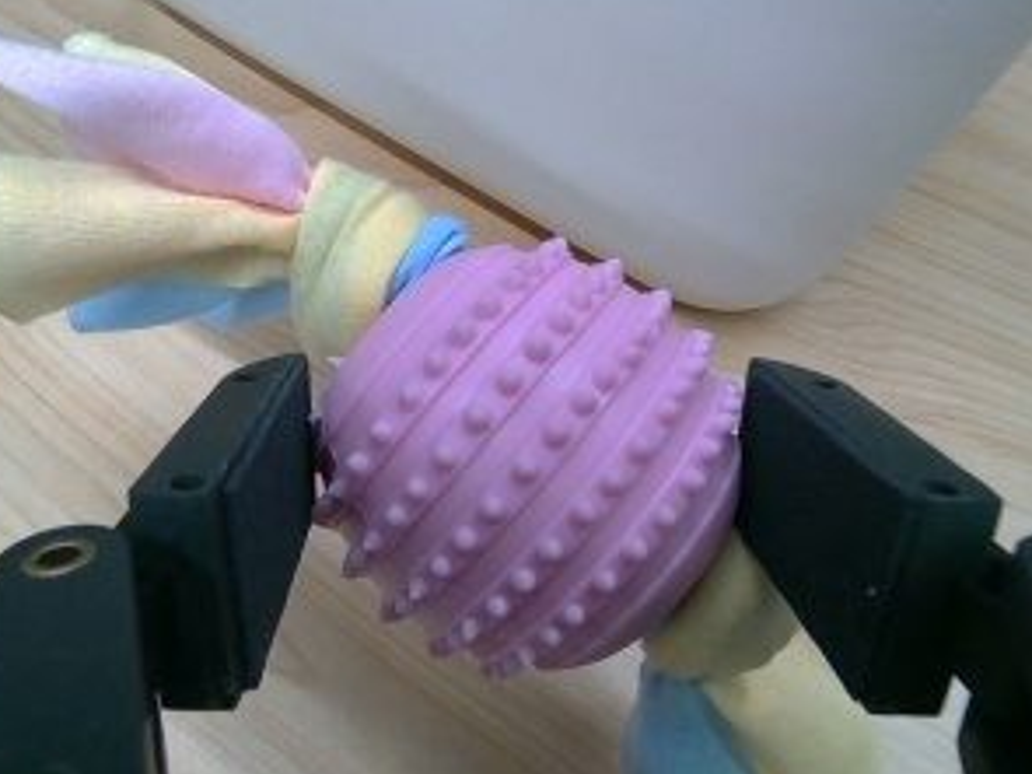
What's the z-distance of the pink studded rubber toy at pixel (529, 411) from the camera?
8.5 centimetres, roughly.
Is the pink studded rubber toy at pixel (529, 411) more than 2.3 centimetres wide, edge to edge? Answer yes or no.
Yes.
